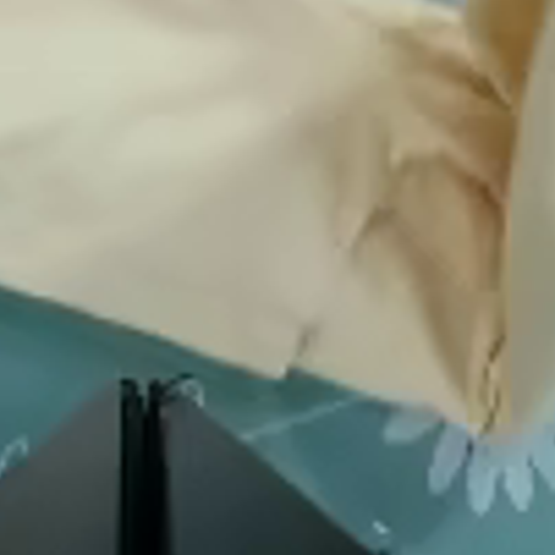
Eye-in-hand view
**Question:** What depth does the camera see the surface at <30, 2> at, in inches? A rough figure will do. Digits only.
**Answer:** 17

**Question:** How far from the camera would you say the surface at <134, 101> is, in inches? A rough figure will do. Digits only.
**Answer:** 18

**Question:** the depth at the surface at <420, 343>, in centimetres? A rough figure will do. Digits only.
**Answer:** 49

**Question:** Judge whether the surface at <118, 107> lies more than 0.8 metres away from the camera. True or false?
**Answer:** False.

